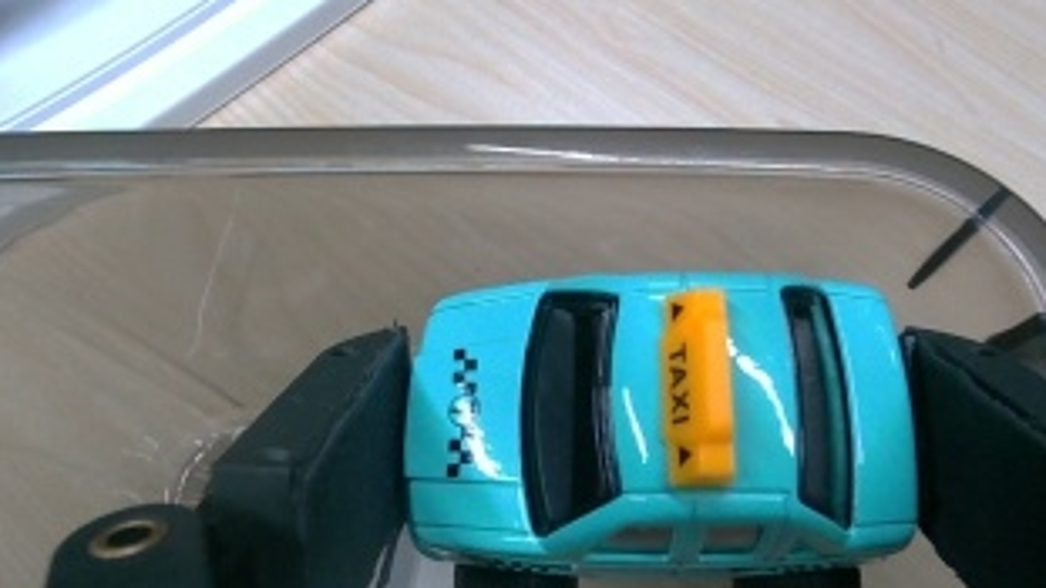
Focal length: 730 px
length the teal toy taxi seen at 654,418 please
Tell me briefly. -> The estimate for the length of the teal toy taxi seen at 654,418 is 5.9 cm.
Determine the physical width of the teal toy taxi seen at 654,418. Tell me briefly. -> Edge to edge, the teal toy taxi seen at 654,418 spans 3.4 cm.
